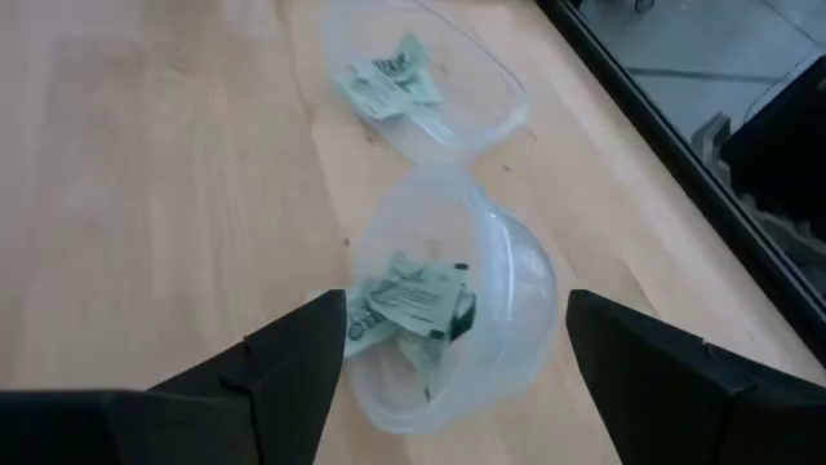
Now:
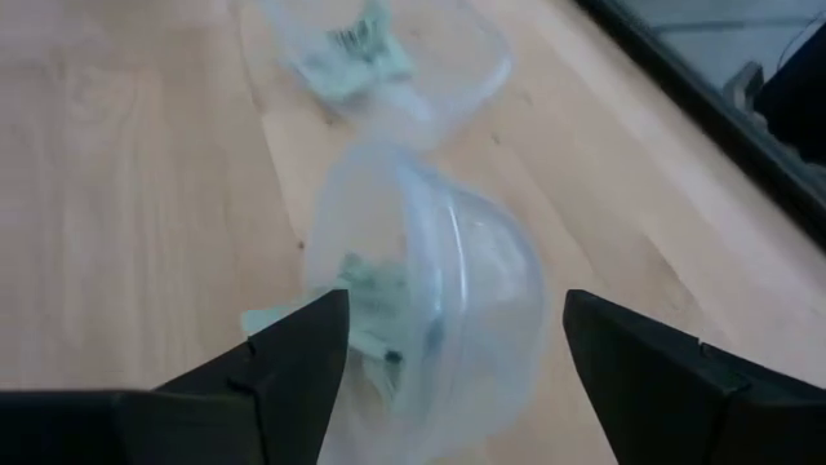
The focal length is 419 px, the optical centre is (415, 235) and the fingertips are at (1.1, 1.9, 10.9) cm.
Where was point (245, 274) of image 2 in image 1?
[301, 262]
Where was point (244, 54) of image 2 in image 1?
[297, 70]
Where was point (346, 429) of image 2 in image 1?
[385, 392]
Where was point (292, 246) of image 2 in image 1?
[338, 242]
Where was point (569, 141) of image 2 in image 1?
[566, 176]
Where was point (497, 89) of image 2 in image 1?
[513, 129]
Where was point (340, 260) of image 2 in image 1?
[389, 256]
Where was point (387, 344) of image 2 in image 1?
[431, 325]
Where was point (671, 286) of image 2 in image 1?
[641, 302]
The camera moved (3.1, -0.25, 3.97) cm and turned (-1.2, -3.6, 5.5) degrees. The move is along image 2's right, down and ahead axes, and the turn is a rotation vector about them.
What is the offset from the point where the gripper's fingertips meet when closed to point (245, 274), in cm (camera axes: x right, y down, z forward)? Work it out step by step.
In image 1: (301, 262)
Lens distortion: small
With the camera's turn undone = (301, 262) rotated by (1.2, 3.6, -5.5) degrees = (332, 262)
Disparity in x = 332 - 245 = 87 px
Pixels from centre = 332 - 415 = -83 px
Depth = (focal length * move right - pixels from centre * move ahead) / disparity = (419 * 3.1 - (-83) * 3.97) / 87 = (1298.9 - (-329.51)) / 87 = 1628.41 / 87 = 18.7 cm
Right of the camera = (x - centre x) * depth / focal length = (245 - 415) * 18.7 / 419 = -7.6 cm
Down from the camera = (y - centre y) * depth / focal length = (274 - 235) * 18.7 / 419 = 1.7 cm
From the fingertips = (right, down, depth) - fingertips = (-7.6, 1.7, 18.7) - (1.1, 1.9, 10.9) = (-8.7, -0.2, 7.8) cm
Is that point where the fingertips would close? no
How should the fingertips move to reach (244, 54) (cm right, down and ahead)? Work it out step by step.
In image 1: (297, 70)
Lens distortion: small
With the camera's turn undone = (297, 70) rotated by (1.2, 3.6, -5.5) degrees = (309, 73)
Disparity in x = 309 - 244 = 65 px
Pixels from centre = 309 - 415 = -106 px
Depth = (focal length * move right - pixels from centre * move ahead) / disparity = (419 * 3.1 - (-106) * 3.97) / 65 = (1298.9 - (-420.82)) / 65 = 1719.72 / 65 = 26.5 cm
Right of the camera: about -11.0 cm
Down from the camera: about -11.5 cm
From the fingertips = (right, down, depth) - fingertips = (-11.0, -11.5, 26.5) - (1.1, 1.9, 10.9) = (-12.1, -13.4, 15.6) cm
Is that point where the fingertips would close? no
